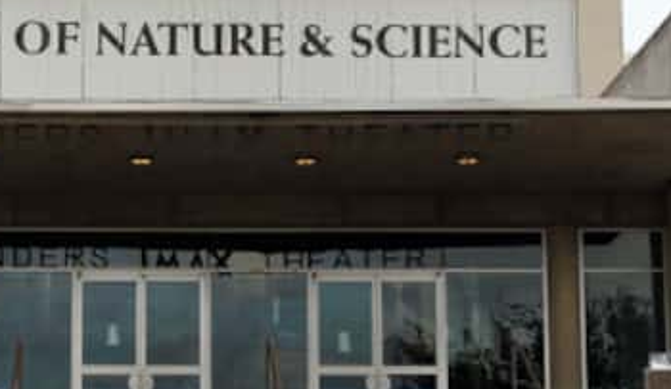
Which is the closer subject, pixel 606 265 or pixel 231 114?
pixel 231 114

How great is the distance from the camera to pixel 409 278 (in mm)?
26986

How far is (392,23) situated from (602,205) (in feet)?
12.0

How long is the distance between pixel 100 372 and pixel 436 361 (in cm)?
427

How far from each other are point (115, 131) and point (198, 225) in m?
3.47

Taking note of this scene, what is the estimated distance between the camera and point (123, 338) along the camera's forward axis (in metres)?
26.5

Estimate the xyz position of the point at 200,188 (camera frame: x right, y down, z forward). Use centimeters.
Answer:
(-171, -8, 2654)

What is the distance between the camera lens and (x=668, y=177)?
2634 centimetres

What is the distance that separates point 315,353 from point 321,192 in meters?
2.05

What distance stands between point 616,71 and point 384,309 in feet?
13.6

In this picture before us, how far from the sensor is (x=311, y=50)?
84.6 feet

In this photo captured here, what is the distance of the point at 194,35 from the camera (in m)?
25.7

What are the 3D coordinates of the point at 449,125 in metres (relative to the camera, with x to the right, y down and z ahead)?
(1.26, -0.76, 23.52)

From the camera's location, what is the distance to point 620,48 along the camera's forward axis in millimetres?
26616

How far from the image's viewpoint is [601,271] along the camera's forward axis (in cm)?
2698

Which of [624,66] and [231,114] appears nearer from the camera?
[231,114]

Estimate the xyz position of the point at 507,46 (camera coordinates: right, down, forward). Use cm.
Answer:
(209, -180, 2613)

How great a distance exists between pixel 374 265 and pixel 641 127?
4.73 m

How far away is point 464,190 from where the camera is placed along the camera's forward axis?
2694 centimetres

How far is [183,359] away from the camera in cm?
2649
